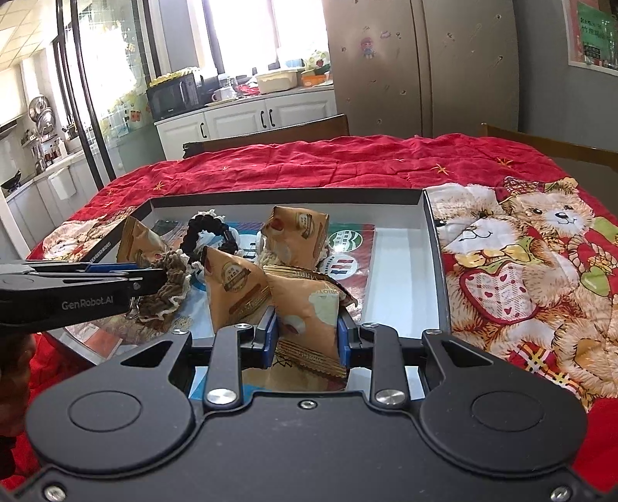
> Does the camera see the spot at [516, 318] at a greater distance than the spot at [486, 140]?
no
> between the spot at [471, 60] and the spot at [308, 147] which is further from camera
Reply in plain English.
Looks like the spot at [471, 60].
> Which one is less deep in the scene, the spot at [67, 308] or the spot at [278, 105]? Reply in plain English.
Pretty sure it's the spot at [67, 308].
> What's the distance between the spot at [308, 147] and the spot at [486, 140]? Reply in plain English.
Looks like 33.2 centimetres.
